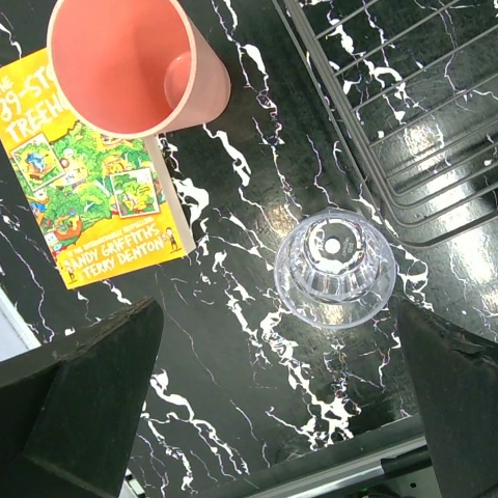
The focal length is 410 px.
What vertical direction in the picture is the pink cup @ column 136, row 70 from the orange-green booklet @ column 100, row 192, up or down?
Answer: Up
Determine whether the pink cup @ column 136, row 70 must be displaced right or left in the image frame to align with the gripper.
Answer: Right
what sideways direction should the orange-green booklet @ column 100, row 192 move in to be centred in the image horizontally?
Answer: Right
